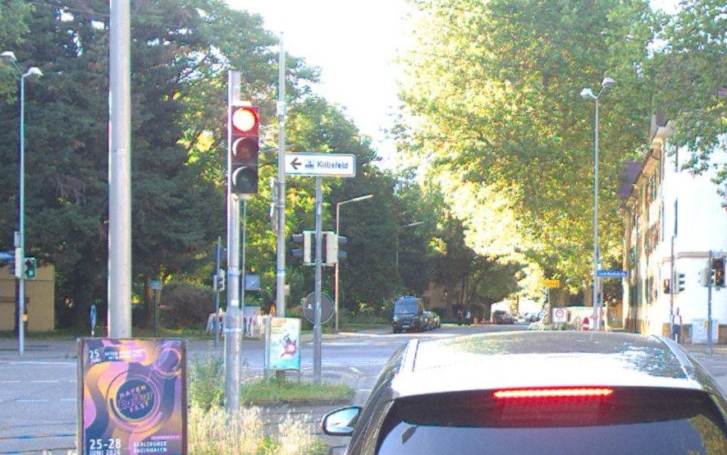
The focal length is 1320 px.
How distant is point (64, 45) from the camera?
203 feet

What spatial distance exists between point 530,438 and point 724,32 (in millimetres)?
40891

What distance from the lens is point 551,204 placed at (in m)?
61.4

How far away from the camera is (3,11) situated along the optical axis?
152ft

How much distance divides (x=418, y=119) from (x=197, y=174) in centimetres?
1161

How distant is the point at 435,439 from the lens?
3.92 meters

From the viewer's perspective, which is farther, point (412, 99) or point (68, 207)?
point (412, 99)

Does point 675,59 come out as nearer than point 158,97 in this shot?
Yes

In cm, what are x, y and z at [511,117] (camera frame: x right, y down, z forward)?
(677, -480, 6086)

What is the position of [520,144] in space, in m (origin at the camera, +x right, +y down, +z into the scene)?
(7.30, -3.70, 61.71)

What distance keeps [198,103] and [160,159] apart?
3.36 metres

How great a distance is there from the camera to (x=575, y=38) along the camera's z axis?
61.8 meters

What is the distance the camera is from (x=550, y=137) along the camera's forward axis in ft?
205

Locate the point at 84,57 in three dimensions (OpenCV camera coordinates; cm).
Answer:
(-1280, -747, 6431)

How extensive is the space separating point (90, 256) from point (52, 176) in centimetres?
912

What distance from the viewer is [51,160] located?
5676 cm

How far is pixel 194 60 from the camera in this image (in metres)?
77.1

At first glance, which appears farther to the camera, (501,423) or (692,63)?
(692,63)

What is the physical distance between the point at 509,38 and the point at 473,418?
60.5 m

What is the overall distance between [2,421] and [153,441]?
1144cm

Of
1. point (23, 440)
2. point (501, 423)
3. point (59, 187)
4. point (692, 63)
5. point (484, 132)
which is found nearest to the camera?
point (501, 423)

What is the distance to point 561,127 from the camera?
63.6 m

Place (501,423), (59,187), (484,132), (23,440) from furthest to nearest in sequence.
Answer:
(484,132), (59,187), (23,440), (501,423)
